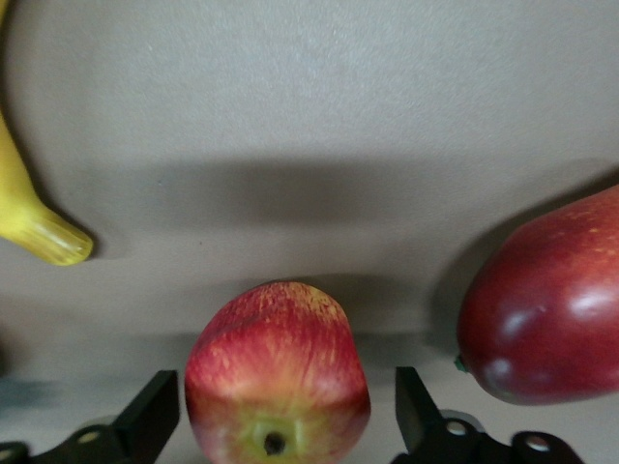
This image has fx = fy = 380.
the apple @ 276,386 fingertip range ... 4.8 centimeters
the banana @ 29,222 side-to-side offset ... left by 9.9 centimeters
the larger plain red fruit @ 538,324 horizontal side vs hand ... right
